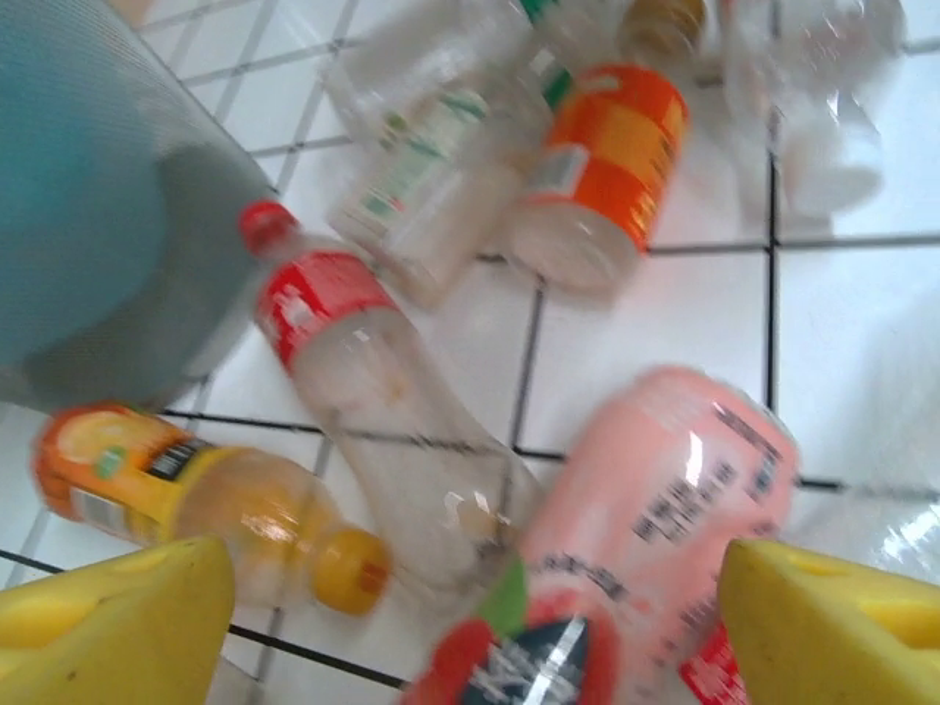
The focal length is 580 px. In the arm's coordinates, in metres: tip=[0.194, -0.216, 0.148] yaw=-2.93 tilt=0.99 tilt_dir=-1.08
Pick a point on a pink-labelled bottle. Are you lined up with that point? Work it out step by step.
Pink-labelled bottle: pixel (661, 507)
Where the gripper would land if lowered straight down: (591, 602)
Error right in the image: about 0.023 m
Error up in the image: about 0.024 m
Image right, in the arm's axes = (cos(yaw), sin(yaw)) = (cos(-2.93), sin(-2.93)) = (-0.978, -0.210)
Image up, in the arm's axes = (-sin(yaw), cos(yaw)) = (0.210, -0.978)
Move = error right * image right + error up * image up = 0.023 * (-0.978, -0.210) + 0.024 * (0.210, -0.978) = (-0.017, -0.028) m
Goal = tip + move = (0.194, -0.216) + (-0.017, -0.028) = (0.177, -0.244) m
Distance to move = sqrt((-0.017)^2 + (-0.028)^2) = 0.033 m
Lined up (within 0.02 m)? 0.033 >= 0.02, so no
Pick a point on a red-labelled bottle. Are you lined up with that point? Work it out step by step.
Red-labelled bottle: pixel (354, 369)
Where the gripper would land if lowered straight down: (591, 602)
Error right in the image: about -0.097 m
Error up in the image: about 0.097 m
Image right, in the arm's axes = (cos(yaw), sin(yaw)) = (cos(-2.93), sin(-2.93)) = (-0.978, -0.210)
Image up, in the arm's axes = (-sin(yaw), cos(yaw)) = (0.210, -0.978)
Move = error right * image right + error up * image up = -0.097 * (-0.978, -0.210) + 0.097 * (0.210, -0.978) = (0.115, -0.074) m
Goal = tip + move = (0.194, -0.216) + (0.115, -0.074) = (0.309, -0.290) m
Distance to move = sqrt(0.115^2 + (-0.074)^2) = 0.137 m
Lined up (within 0.02 m)? 0.137 >= 0.02, so no
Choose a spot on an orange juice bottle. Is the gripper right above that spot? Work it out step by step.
Orange juice bottle: pixel (193, 507)
Where the gripper would land if lowered straight down: (591, 602)
Error right in the image: about -0.160 m
Error up in the image: about 0.041 m
Image right, in the arm's axes = (cos(yaw), sin(yaw)) = (cos(-2.93), sin(-2.93)) = (-0.978, -0.210)
Image up, in the arm's axes = (-sin(yaw), cos(yaw)) = (0.210, -0.978)
Move = error right * image right + error up * image up = -0.160 * (-0.978, -0.210) + 0.041 * (0.210, -0.978) = (0.165, -0.006) m
Goal = tip + move = (0.194, -0.216) + (0.165, -0.006) = (0.359, -0.222) m
Distance to move = sqrt(0.165^2 + (-0.006)^2) = 0.165 m
Lined up (within 0.02 m)? 0.165 >= 0.02, so no
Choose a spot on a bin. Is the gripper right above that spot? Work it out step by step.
Bin: pixel (103, 221)
Where the gripper would land if lowered straight down: (591, 602)
Error right in the image: about -0.188 m
Error up in the image: about 0.157 m
Image right, in the arm's axes = (cos(yaw), sin(yaw)) = (cos(-2.93), sin(-2.93)) = (-0.978, -0.210)
Image up, in the arm's axes = (-sin(yaw), cos(yaw)) = (0.210, -0.978)
Move = error right * image right + error up * image up = -0.188 * (-0.978, -0.210) + 0.157 * (0.210, -0.978) = (0.217, -0.114) m
Goal = tip + move = (0.194, -0.216) + (0.217, -0.114) = (0.411, -0.330) m
Distance to move = sqrt(0.217^2 + (-0.114)^2) = 0.245 m
Lined up (within 0.02 m)? 0.245 >= 0.02, so no
